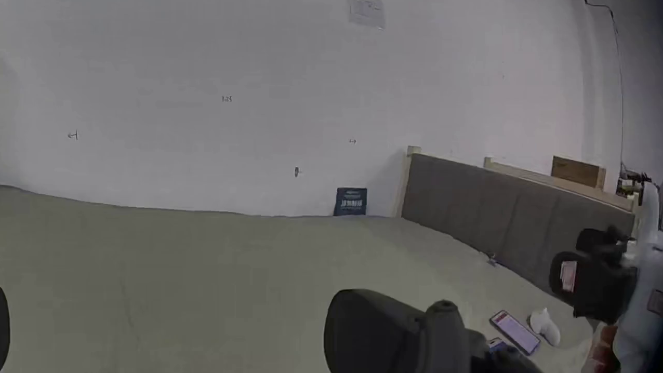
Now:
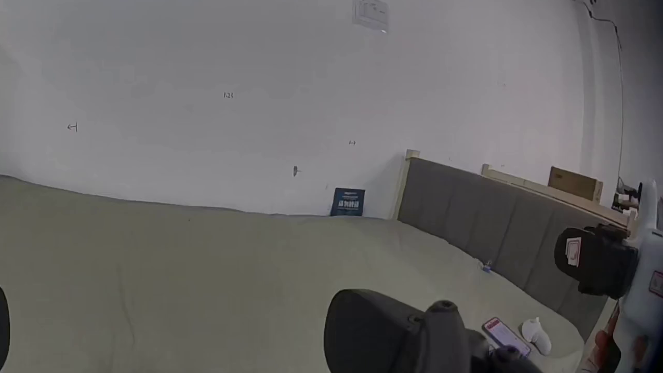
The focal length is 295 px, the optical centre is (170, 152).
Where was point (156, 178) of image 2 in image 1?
[157, 184]
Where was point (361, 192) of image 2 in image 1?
[364, 191]
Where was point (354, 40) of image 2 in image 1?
[350, 38]
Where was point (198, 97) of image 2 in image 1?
[197, 102]
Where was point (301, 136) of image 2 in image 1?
[301, 137]
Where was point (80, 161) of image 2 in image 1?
[82, 169]
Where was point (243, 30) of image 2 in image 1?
[239, 34]
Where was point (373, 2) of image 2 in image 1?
[368, 0]
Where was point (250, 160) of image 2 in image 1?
[251, 163]
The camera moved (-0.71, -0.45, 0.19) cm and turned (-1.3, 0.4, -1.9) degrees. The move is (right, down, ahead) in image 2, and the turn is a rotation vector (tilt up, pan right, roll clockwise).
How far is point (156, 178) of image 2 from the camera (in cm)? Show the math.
In image 1: (157, 184)
Lens distortion: small
With the camera's turn undone = (157, 184) rotated by (1.3, -0.4, 1.9) degrees = (154, 177)
Disparity in x = 154 - 156 = -2 px, too small to triangulate
Depth ≈ 123.3 cm
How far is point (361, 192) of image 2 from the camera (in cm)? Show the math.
In image 1: (364, 191)
Lens distortion: too large to triangulate
Depth ≈ 121.3 cm
